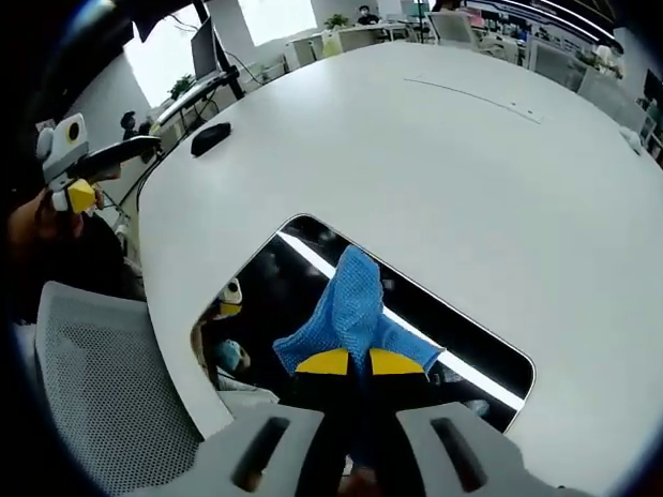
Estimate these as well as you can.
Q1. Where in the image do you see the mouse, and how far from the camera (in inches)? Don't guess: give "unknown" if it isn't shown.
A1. <210, 138>, 14.9in

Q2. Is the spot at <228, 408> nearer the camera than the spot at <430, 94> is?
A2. yep

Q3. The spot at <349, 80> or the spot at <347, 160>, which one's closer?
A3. It's the spot at <347, 160>.

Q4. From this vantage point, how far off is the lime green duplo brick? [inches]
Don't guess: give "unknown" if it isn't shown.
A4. unknown

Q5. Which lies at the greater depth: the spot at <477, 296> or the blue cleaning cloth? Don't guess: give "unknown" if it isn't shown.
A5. The spot at <477, 296> is further away.

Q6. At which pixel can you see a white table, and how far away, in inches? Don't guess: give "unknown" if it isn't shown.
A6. <442, 149>, 8.4in

